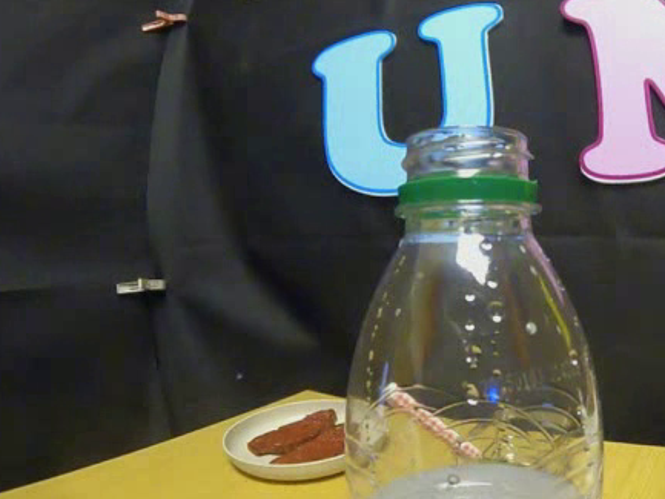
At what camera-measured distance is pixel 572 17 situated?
0.530 metres

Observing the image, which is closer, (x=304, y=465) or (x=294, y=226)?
(x=304, y=465)

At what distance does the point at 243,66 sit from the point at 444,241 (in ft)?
3.383

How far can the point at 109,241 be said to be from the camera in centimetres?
105.8

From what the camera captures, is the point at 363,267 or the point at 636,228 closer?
the point at 636,228

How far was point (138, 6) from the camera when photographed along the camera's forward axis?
1122mm

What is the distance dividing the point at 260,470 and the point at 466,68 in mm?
627

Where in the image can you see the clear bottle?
[472, 450]

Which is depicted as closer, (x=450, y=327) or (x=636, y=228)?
(x=450, y=327)

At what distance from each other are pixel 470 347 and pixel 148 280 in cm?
109.3

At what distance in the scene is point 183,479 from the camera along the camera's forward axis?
0.515 metres

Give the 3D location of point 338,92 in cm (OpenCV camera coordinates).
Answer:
(-0.4, -29.9, 81.0)

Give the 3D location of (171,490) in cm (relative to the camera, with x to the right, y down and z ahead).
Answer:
(-20.1, 29.0, 48.6)

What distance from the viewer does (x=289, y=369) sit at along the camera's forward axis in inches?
36.33

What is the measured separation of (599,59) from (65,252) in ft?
3.421

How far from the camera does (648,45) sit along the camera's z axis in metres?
0.465

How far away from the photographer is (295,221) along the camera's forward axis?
885 millimetres

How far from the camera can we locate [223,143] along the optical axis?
1.039 meters
